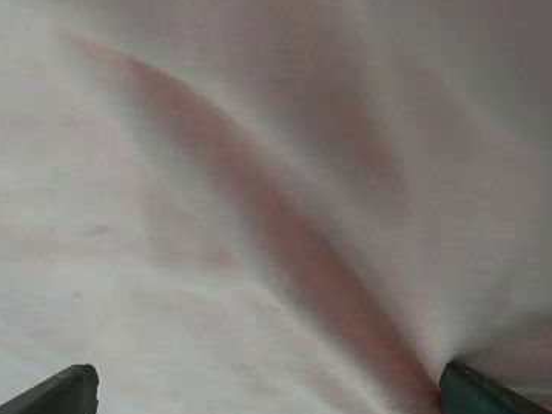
With a tolerance of 0.03 metres, is the gripper pointed at the cloth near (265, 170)?
No

If the gripper moves 0.07 metres in the direction it points, is it still short of the cloth, or not?
No

